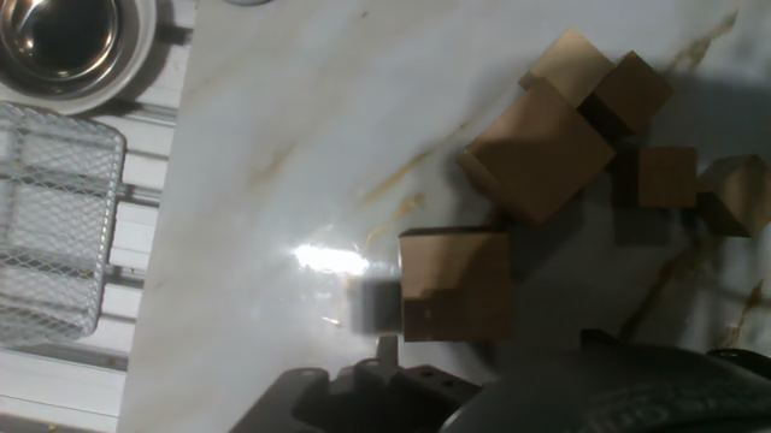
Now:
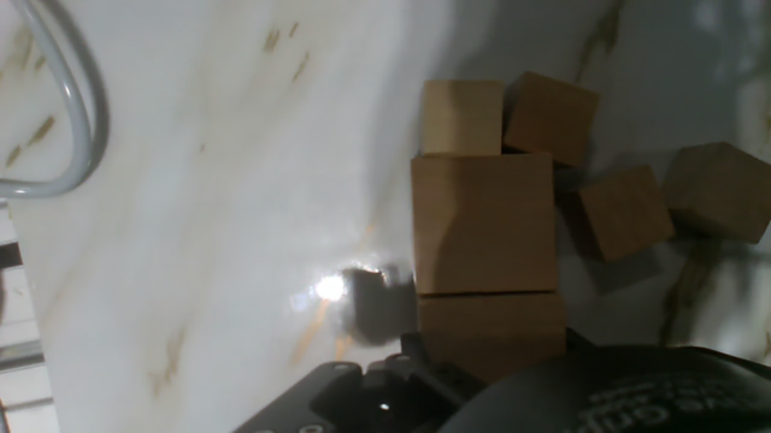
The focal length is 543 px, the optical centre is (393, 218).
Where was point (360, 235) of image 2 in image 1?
[455, 128]
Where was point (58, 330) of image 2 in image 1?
[198, 107]
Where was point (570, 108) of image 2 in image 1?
[654, 87]
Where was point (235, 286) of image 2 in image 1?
[346, 129]
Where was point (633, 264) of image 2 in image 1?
[650, 231]
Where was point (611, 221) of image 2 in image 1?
[653, 179]
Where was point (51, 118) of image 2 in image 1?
out of view
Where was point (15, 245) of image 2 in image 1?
[191, 31]
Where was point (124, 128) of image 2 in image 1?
out of view
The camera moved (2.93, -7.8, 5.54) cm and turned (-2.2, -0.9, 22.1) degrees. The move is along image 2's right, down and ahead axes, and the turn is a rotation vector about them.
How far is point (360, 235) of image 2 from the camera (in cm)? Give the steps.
Same point in image 1: (455, 128)
Lens distortion: small
With the camera's turn undone = (455, 128) rotated by (2.2, 0.9, -22.1) degrees = (421, 88)
Shift in y = 88 − 235 = -147 px
Pixels from centre = 88 − 218 = -130 px
Depth = (focal length × move down − pixels from centre × move ahead) ÷ shift = (543 × (-7.8) − (-130) × 5.54) ÷ (-147) = (-4235.4 − (-720.2)) ÷ (-147) = -3515.2 ÷ (-147) = 23.9 cm
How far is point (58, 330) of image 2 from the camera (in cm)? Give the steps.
Same point in image 1: (198, 107)
Lens distortion: small
With the camera's turn undone = (198, 107) rotated by (2.2, 0.9, -22.1) degrees = (175, 167)
Shift in y = 167 − 330 = -163 px
Pixels from centre = 167 − 218 = -51 px
Depth = (focal length × move down − pixels from centre × move ahead) ÷ shift = (543 × (-7.8) − (-51) × 5.54) ÷ (-163) = (-4235.4 − (-282.54)) ÷ (-163) = -3952.86 ÷ (-163) = 24.3 cm
